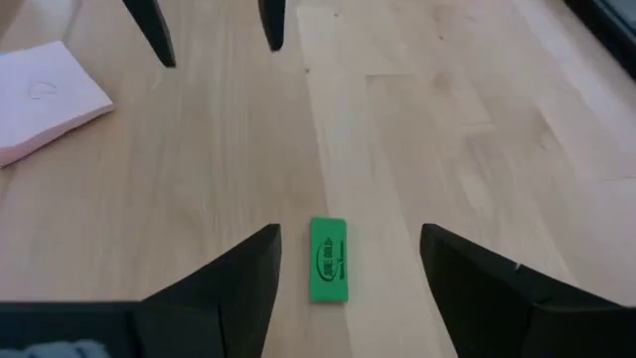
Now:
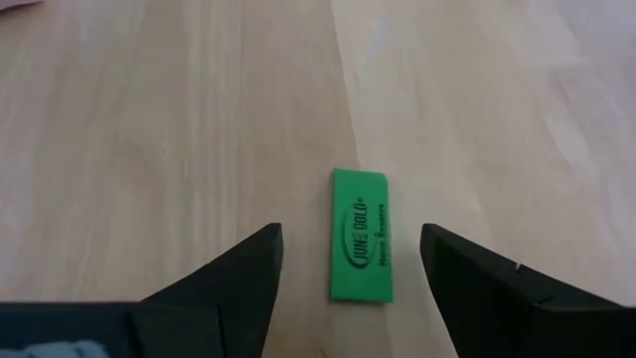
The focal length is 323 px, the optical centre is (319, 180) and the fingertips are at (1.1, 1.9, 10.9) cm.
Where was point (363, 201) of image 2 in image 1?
[330, 239]
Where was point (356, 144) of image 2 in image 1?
[326, 199]
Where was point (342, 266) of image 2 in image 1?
[317, 280]
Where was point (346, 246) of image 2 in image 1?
[319, 268]
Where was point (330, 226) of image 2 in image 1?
[309, 255]
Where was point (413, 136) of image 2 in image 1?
[366, 192]
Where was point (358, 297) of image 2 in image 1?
[327, 299]
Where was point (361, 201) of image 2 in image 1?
[329, 239]
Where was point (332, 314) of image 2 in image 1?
[312, 311]
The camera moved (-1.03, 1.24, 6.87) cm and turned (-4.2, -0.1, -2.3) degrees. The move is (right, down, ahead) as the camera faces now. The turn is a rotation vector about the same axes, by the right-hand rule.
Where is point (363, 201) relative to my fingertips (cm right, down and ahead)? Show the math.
Same point in image 1: (330, 239)
Lens distortion: small
Corrected for the turn = (330, 239) rotated by (4.2, 0.1, 2.3) degrees = (329, 215)
Parallax in x = 329 − 363 = -34 px
Pixels from centre = 329 − 319 = 10 px
Depth = (focal length × move right − pixels from centre × move ahead) ÷ parallax = (323 × (-1.03) − 10 × 6.87) ÷ (-34) = (-332.69 − 68.7) ÷ (-34) = -401.39 ÷ (-34) = 11.8 cm
Right of the camera = (x − centre x) × depth ÷ focal length = (363 − 319) × 11.8 ÷ 323 = 1.6 cm
Down from the camera = (y − centre y) × depth ÷ focal length = (201 − 180) × 11.8 ÷ 323 = 0.8 cm
From the fingertips = (right, down, depth) − fingertips = (1.6, 0.8, 11.8) − (1.1, 1.9, 10.9) = (0.5, -1.1, 0.9) cm
Between the fingers? maybe
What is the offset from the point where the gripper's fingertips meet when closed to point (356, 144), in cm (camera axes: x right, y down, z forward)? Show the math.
Same point in image 1: (326, 199)
Lens distortion: small
Corrected for the turn = (326, 199) rotated by (4.2, 0.1, 2.3) degrees = (326, 176)
Parallax in y = 176 − 144 = 32 px
Pixels from centre = 176 − 180 = -4 px
Depth = (focal length × move down − pixels from centre × move ahead) ÷ parallax = (323 × 1.24 − (-4) × 6.87) ÷ 32 = (400.52 − (-27.48)) ÷ 32 = 428 ÷ 32 = 13.4 cm
Right of the camera = (x − centre x) × depth ÷ focal length = (356 − 319) × 13.4 ÷ 323 = 1.5 cm
Down from the camera = (y − centre y) × depth ÷ focal length = (144 − 180) × 13.4 ÷ 323 = -1.5 cm
From the fingertips = (right, down, depth) − fingertips = (1.5, -1.5, 13.4) − (1.1, 1.9, 10.9) = (0.4, -3.4, 2.5) cm
Between the fingers? no
